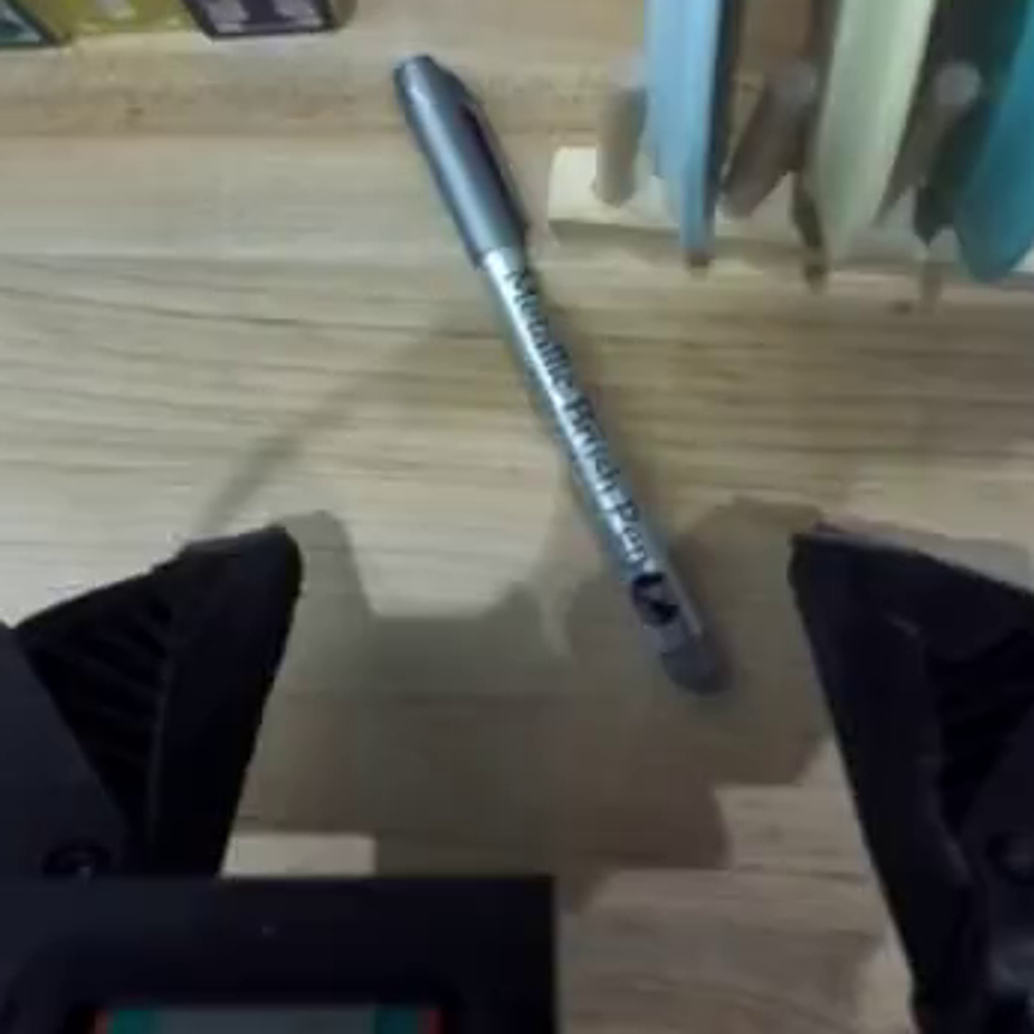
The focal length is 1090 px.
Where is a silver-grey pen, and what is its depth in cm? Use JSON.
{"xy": [454, 138], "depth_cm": 22.7}
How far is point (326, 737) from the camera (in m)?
0.23
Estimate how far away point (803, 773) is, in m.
0.23
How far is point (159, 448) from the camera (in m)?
0.23
